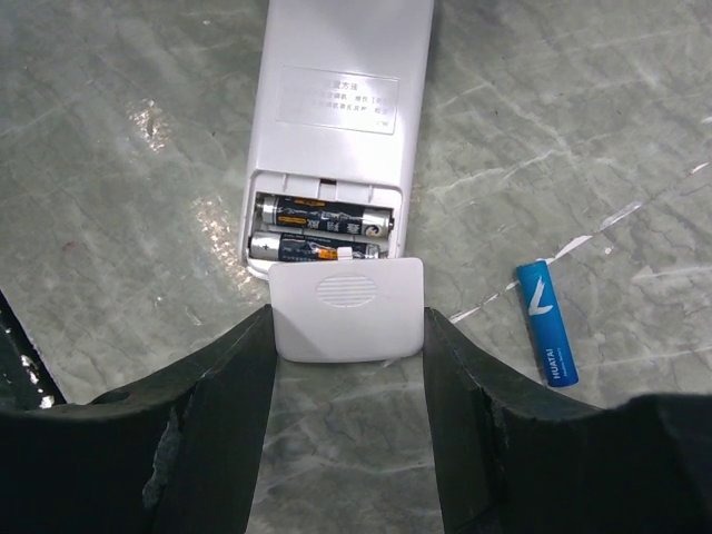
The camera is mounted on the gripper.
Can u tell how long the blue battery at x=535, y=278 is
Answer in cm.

4.2 cm.

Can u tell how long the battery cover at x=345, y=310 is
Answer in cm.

4.8 cm.

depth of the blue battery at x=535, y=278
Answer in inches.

5.8 in.

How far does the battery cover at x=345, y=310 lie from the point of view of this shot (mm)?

141 mm.

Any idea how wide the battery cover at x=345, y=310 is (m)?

0.034 m.

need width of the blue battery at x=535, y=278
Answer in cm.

1.0 cm.

